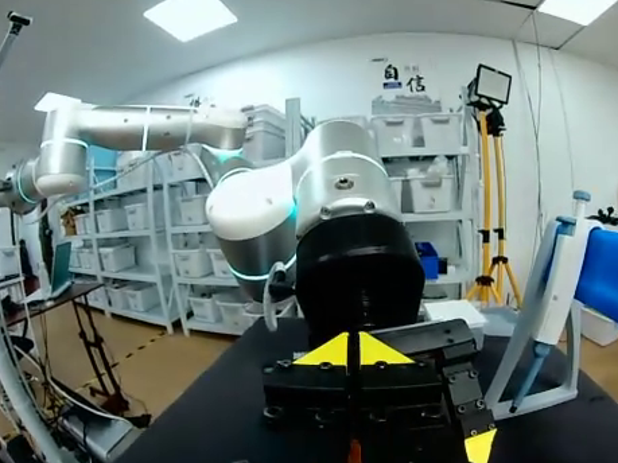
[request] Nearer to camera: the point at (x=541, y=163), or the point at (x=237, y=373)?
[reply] The point at (x=237, y=373).
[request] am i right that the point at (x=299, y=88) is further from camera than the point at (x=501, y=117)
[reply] Yes.
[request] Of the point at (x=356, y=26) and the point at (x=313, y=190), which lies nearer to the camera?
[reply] The point at (x=313, y=190).
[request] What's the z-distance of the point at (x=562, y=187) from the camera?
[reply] 1.78 metres.
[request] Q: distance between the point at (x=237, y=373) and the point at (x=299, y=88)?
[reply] 2.42 metres.
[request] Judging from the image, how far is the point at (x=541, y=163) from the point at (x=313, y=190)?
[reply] 2.63 metres.
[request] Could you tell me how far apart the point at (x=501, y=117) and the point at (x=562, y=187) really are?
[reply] 1.12 metres.
